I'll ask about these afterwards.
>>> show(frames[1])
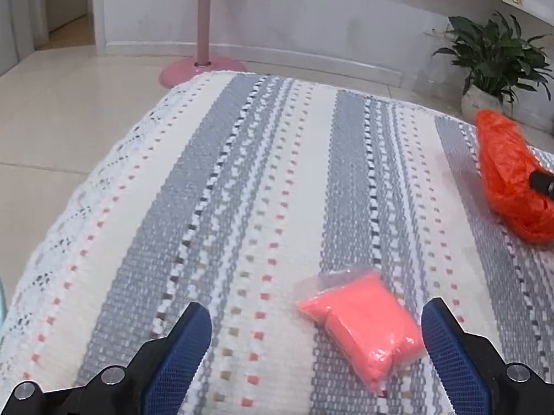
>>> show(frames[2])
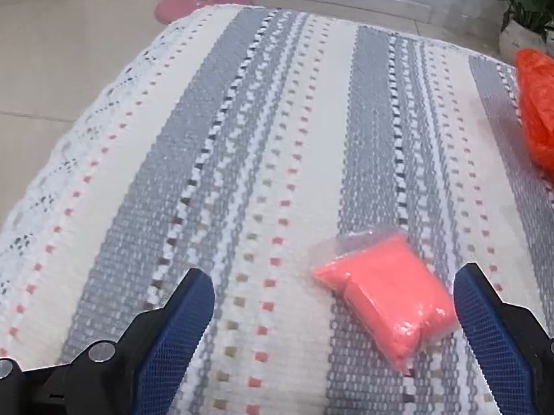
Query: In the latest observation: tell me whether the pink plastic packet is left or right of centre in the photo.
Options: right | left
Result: right
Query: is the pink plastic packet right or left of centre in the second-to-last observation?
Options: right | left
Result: right
